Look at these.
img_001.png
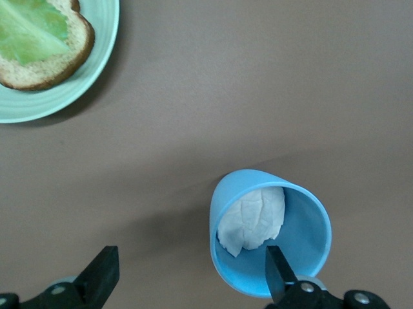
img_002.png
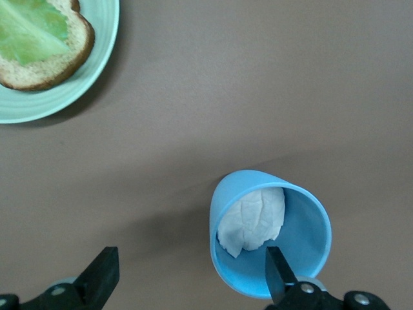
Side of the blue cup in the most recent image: right.
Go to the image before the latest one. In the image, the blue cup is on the right.
